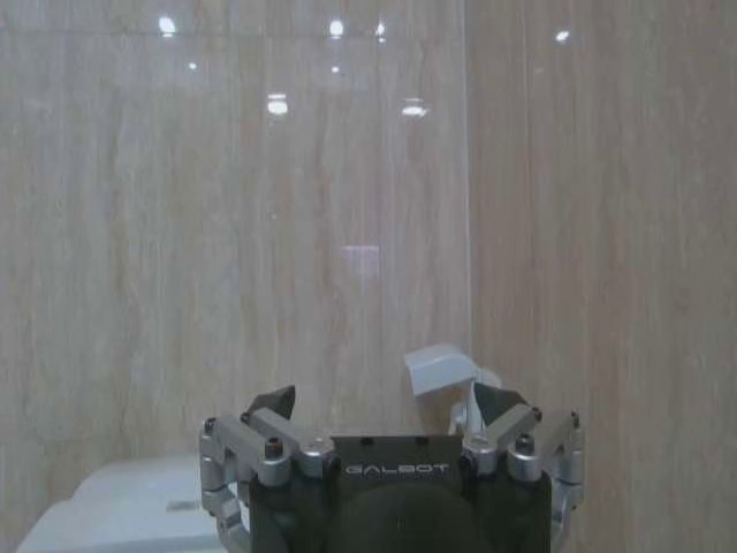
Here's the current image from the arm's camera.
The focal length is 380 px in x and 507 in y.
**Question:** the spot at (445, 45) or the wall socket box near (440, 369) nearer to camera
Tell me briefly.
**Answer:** Going with the wall socket box near (440, 369).

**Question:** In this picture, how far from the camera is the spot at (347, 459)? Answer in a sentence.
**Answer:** Its depth is about 4.9 inches.

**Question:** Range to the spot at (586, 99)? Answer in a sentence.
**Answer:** Its depth is about 15.4 inches.

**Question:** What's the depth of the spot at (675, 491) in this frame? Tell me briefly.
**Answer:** Looks like 11.6 inches.

